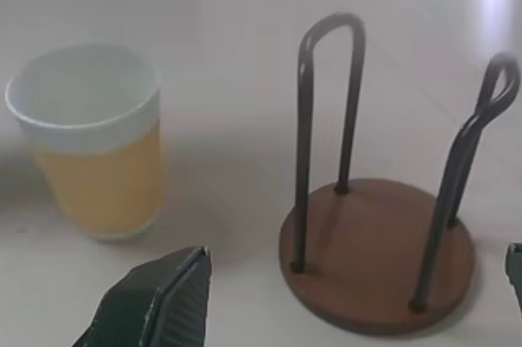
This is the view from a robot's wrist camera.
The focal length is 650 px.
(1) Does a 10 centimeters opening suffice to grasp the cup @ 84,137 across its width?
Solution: yes
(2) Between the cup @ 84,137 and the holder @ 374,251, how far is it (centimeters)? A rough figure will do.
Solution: ~16 centimeters
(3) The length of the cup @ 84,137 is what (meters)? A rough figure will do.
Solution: ~0.10 meters
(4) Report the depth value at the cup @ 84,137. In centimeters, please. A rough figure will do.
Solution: ~30 centimeters
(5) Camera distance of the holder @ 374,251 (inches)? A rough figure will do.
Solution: ~13 inches
